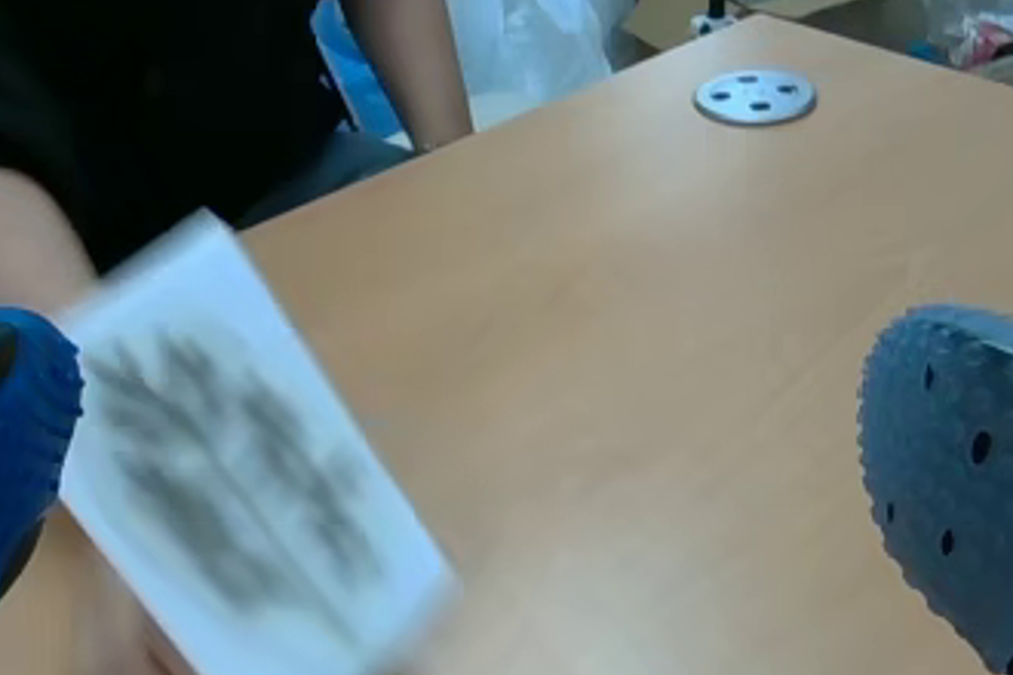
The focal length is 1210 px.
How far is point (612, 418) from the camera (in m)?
0.541
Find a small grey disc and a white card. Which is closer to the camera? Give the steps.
Small grey disc: pixel (750, 96), depth ~ 79.4 cm
White card: pixel (225, 480), depth ~ 37.0 cm
Depths: 37.0 < 79.4
Closer to the camera: white card
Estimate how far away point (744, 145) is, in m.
0.741
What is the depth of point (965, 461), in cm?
10.8
